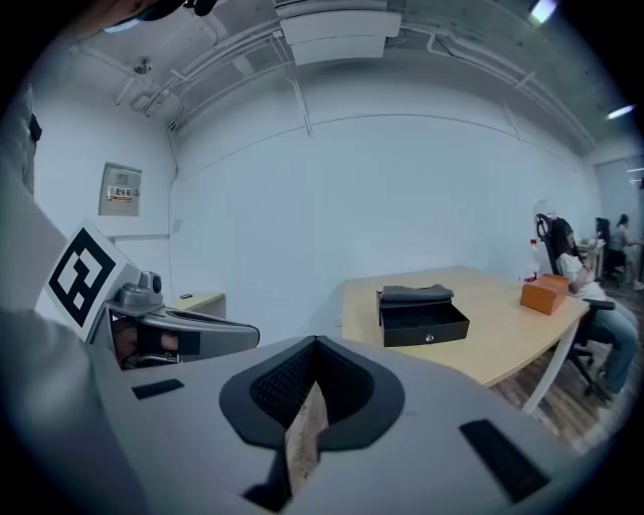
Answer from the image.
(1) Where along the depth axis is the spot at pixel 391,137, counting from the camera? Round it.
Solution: 99 centimetres
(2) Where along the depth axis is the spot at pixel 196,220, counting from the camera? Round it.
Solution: 132 centimetres
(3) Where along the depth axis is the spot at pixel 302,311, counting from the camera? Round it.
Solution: 128 centimetres
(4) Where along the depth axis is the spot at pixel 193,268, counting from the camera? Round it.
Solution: 139 centimetres
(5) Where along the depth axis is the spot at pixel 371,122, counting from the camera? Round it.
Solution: 100 centimetres
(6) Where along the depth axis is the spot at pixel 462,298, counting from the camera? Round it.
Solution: 50 centimetres
